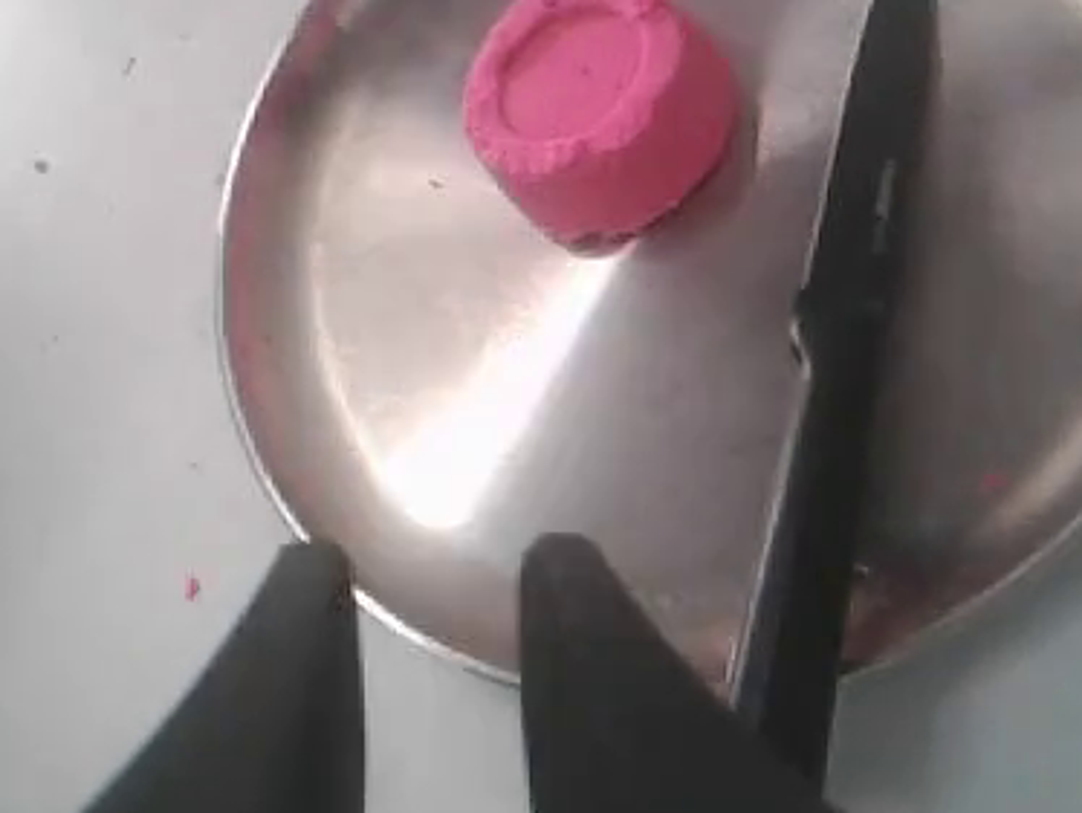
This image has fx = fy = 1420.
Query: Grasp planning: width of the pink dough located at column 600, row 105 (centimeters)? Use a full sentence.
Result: To grasp the pink dough located at column 600, row 105, the gripper must open about 6.8 centimeters.
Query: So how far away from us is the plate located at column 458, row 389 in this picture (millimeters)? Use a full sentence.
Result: From the lens, the plate located at column 458, row 389 is about 380 millimeters away.
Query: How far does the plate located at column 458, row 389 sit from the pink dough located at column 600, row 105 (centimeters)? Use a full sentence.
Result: The 3D distance between the pink dough located at column 600, row 105 and the plate located at column 458, row 389 comes to 8.3 centimeters.
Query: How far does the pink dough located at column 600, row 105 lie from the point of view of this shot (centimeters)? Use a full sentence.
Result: The range from the camera to the pink dough located at column 600, row 105 is 35.9 centimeters.
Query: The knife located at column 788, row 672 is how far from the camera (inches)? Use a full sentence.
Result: The knife located at column 788, row 672 sits 11.6 inches from the camera.
